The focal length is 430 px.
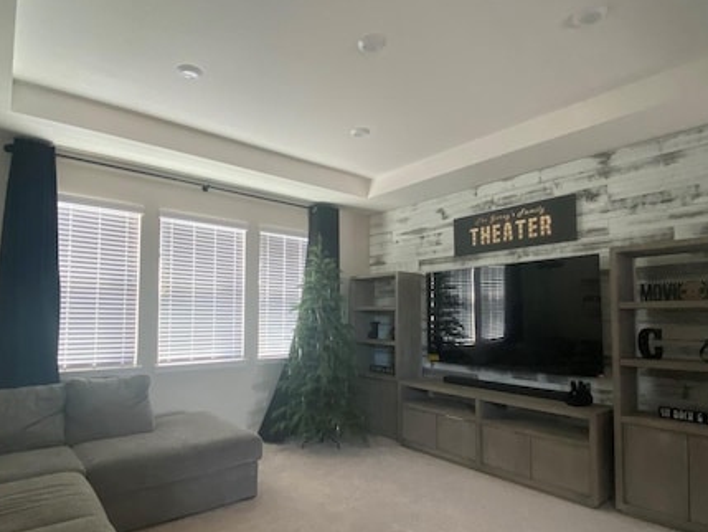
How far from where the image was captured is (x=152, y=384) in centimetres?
364

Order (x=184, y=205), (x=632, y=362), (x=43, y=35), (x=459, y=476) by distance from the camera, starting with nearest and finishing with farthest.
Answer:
(x=43, y=35) < (x=632, y=362) < (x=459, y=476) < (x=184, y=205)

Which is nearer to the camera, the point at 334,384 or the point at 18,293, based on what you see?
the point at 18,293

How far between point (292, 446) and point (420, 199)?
2867mm

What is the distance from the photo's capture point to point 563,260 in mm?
3453

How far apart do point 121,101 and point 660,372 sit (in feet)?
13.5

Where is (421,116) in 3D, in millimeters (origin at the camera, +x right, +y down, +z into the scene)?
(473, -1057, 3238)

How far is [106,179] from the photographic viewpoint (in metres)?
3.57

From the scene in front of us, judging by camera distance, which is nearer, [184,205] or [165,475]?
[165,475]

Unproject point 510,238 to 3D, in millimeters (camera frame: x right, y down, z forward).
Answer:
(1384, -220, 3975)

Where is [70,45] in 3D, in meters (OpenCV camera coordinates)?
(-1.52, -1.16, 2.30)

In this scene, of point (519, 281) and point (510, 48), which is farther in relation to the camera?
point (519, 281)

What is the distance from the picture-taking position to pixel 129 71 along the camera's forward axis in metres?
2.55

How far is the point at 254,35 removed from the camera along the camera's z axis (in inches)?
89.8

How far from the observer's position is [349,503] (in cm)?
282

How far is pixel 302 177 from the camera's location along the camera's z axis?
13.4 ft

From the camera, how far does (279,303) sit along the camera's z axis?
4.61 meters

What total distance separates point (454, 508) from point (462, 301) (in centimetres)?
185

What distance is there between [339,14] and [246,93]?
0.92m

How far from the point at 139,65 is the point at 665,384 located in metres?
3.91

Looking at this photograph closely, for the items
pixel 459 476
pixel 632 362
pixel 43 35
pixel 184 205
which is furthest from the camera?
pixel 184 205

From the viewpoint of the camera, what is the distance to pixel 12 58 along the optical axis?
216 centimetres

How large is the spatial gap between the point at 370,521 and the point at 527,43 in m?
2.86
